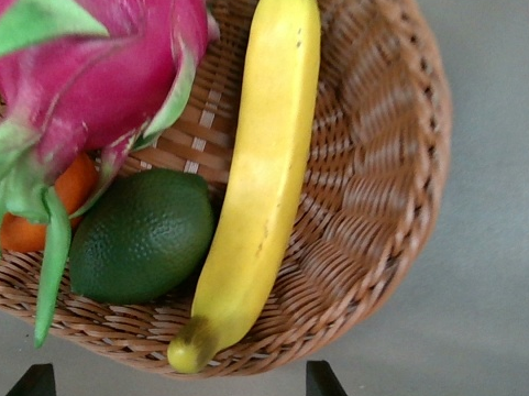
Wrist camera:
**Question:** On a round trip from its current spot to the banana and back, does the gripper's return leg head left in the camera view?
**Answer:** Yes.

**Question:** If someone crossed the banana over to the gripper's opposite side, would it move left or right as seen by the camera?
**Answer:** Left.

